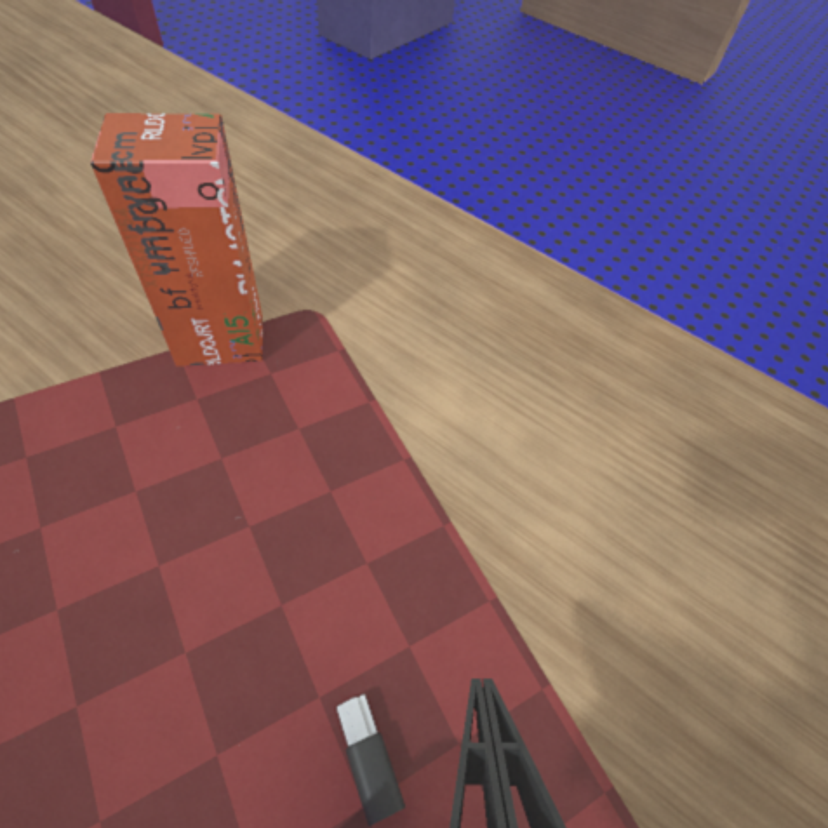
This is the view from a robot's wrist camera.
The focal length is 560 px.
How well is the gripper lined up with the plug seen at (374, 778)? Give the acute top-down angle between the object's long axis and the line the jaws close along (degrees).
66°
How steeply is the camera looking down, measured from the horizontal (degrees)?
55°
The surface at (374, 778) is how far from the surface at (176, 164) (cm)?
25.2 centimetres
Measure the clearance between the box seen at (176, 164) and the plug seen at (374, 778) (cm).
19.4 centimetres
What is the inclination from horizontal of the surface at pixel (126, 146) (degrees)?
0°
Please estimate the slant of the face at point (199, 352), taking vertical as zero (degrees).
0°
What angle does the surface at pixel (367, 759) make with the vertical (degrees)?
89°
